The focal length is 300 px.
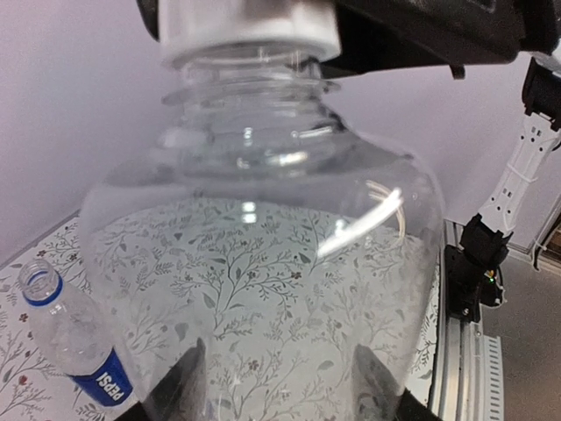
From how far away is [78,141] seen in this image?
20.15 inches

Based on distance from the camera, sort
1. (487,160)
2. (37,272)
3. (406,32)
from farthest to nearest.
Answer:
(487,160) → (37,272) → (406,32)

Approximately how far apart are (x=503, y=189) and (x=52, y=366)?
2.263ft

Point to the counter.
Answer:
[20, 261]

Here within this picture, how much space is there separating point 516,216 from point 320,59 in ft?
1.466

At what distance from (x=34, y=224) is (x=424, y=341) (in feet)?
2.402

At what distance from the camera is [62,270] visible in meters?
0.412

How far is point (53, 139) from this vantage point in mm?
455

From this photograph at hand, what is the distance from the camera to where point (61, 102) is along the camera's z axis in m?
0.444

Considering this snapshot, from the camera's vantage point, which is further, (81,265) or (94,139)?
(94,139)

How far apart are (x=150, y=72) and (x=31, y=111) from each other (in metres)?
0.315

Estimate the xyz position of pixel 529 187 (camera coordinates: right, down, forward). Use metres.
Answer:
(0.364, -0.028, 0.327)

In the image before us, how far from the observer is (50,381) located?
26.0 cm

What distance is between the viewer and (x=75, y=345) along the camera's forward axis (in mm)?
161

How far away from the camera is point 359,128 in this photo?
0.655 m

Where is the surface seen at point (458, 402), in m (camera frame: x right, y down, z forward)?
(0.248, 0.270, 0.299)

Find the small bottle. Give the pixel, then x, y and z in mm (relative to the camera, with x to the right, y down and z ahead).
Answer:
[71, 337], at (-142, 90, 159)

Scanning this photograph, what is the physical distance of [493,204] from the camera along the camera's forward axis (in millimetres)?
384

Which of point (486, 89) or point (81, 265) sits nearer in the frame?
point (81, 265)
